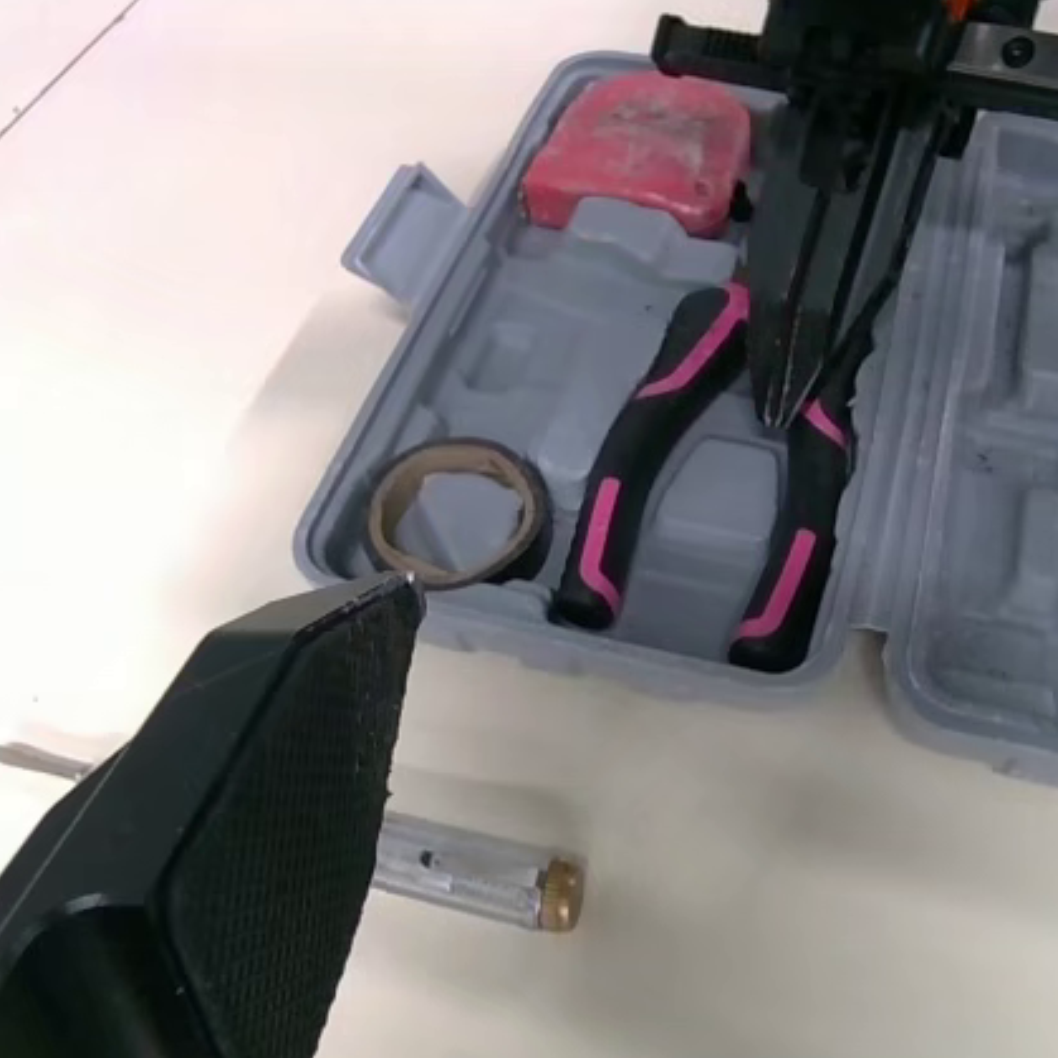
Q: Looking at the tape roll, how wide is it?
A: About 4.0 cm.
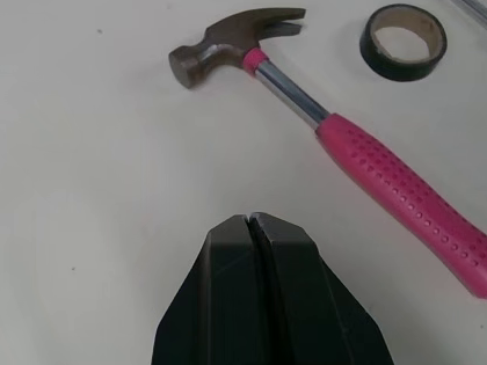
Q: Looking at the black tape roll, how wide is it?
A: About 3.9 cm.
